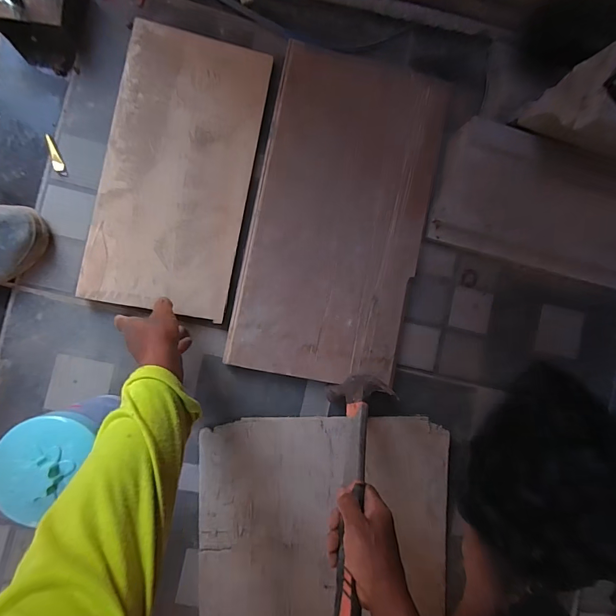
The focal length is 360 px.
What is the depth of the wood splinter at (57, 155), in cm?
54.6
